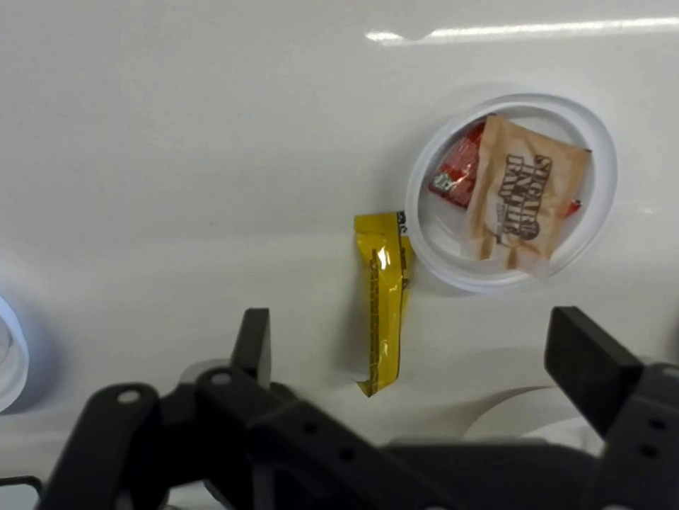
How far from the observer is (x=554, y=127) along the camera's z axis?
234 mm

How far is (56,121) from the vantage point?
215 mm

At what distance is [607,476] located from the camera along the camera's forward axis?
0.08 metres

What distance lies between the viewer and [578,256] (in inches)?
10.30

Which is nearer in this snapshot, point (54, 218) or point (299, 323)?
point (54, 218)

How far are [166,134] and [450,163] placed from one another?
123mm

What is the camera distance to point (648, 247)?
0.877ft

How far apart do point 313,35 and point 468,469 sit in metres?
0.18

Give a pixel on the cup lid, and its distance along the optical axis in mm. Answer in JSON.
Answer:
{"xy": [442, 230], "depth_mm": 253}

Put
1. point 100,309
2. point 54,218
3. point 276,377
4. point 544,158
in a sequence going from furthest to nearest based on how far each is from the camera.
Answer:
point 276,377 > point 100,309 > point 54,218 > point 544,158

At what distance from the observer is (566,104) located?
23.1 cm

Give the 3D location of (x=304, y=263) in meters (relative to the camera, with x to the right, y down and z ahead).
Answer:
(-0.018, 0.004, 0.256)

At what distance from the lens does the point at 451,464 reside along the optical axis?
9.1 centimetres

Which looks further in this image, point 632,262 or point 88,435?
point 632,262

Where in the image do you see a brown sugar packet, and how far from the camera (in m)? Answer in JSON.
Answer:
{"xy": [527, 191], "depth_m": 0.218}

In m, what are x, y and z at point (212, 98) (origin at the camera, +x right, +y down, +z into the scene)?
(-0.054, -0.066, 0.216)

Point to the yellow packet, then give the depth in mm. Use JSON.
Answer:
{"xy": [382, 304], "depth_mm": 257}

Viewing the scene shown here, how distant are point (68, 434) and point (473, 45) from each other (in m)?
0.29

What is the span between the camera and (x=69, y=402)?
28.4 cm

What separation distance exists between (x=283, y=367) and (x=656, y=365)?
7.61 inches

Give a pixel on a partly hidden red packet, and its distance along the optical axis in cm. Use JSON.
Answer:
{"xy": [459, 167], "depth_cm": 22.3}
